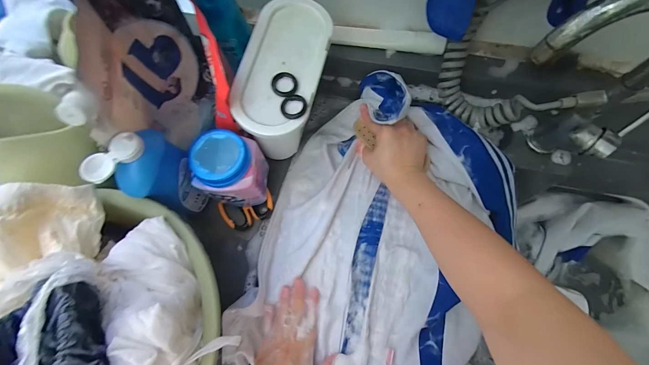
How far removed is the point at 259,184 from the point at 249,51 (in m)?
0.182

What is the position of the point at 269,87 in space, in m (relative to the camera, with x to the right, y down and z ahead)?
(-0.071, -0.123, 0.362)

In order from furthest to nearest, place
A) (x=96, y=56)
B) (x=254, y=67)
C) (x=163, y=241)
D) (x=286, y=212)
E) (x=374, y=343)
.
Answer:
(x=286, y=212) → (x=374, y=343) → (x=254, y=67) → (x=163, y=241) → (x=96, y=56)

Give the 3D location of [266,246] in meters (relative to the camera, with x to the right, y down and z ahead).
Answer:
(-0.093, 0.104, 0.449)

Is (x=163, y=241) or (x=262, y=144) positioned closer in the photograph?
(x=163, y=241)

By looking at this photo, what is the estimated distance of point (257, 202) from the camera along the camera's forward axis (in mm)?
460

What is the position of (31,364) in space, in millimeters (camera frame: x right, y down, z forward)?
(-219, 136, 209)

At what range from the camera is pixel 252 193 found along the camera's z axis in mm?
400

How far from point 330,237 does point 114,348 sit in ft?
0.971

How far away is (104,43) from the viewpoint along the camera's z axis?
29.1cm

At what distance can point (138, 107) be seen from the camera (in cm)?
35.6

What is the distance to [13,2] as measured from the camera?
387 mm

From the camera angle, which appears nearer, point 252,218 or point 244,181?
point 244,181

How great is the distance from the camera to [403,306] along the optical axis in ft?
1.404

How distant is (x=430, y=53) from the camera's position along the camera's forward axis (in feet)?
1.522

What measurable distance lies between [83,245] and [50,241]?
1.07 inches

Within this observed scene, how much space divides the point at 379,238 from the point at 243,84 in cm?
31.1

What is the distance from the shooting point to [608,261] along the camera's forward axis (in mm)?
638

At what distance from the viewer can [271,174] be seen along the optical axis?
47.7cm

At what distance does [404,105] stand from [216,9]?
0.899 ft

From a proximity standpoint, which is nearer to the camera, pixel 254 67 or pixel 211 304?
pixel 211 304

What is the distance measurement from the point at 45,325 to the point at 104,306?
0.056m

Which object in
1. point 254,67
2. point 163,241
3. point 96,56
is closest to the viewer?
point 96,56
